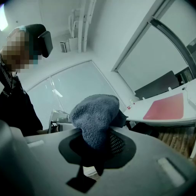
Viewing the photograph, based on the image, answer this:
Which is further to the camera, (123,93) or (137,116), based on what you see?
(123,93)

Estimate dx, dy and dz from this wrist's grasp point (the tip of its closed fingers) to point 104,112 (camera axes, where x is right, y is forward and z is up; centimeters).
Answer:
(1.4, -1.6, 2.9)

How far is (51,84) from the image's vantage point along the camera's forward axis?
1.06m

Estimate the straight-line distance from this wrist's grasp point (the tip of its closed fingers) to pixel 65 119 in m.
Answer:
0.15

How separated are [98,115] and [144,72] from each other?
1249 mm

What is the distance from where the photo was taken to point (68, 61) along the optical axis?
129.7cm

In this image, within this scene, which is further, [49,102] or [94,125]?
[49,102]

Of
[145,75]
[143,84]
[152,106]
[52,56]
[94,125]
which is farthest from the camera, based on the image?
[52,56]

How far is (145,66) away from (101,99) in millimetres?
1211

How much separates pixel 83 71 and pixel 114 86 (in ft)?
2.68

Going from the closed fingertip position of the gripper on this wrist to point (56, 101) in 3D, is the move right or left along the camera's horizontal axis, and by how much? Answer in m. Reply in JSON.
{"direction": "left", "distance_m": 0.806}

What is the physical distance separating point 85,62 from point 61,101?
1.15m

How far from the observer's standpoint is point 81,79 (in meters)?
1.24

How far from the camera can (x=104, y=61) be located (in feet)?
4.71

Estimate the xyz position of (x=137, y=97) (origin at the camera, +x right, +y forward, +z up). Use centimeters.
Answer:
(104.1, 135.8, 0.3)

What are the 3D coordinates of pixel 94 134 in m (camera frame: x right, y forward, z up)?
(-0.005, 0.079, -0.054)

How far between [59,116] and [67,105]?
0.95 meters

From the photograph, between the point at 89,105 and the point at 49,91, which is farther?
the point at 49,91

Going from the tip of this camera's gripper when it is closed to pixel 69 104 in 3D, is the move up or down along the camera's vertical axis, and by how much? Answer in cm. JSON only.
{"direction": "down", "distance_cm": 7.6}

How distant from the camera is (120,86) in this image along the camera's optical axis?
4.458 ft

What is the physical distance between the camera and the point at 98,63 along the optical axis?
1.45 metres

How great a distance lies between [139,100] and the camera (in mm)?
1343

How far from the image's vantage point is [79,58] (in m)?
1.37

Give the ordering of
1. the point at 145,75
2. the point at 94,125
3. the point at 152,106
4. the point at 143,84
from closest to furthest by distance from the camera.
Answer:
1. the point at 94,125
2. the point at 152,106
3. the point at 145,75
4. the point at 143,84

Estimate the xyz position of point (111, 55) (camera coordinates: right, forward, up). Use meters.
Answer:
(0.296, 1.129, 0.968)

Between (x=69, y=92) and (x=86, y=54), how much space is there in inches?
49.84

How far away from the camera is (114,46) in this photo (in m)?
0.93
